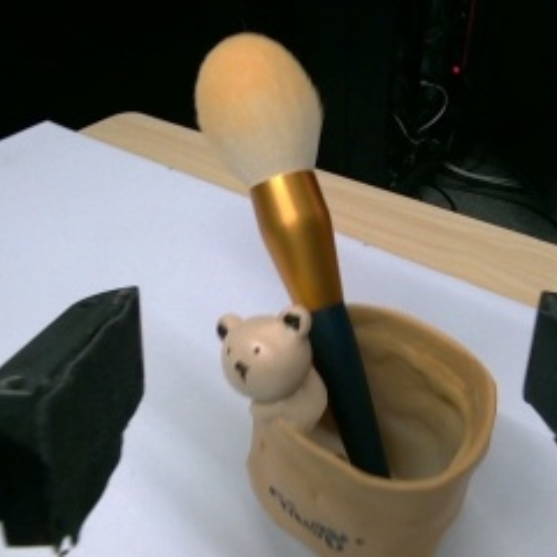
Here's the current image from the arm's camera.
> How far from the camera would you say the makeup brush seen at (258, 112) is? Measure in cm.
15.7 cm
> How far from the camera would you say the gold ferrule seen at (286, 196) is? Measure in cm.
16.3 cm
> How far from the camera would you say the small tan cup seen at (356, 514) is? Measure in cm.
15.0 cm
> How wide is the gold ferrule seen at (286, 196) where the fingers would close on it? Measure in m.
0.022 m
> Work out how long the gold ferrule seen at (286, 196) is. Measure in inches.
1.8 in
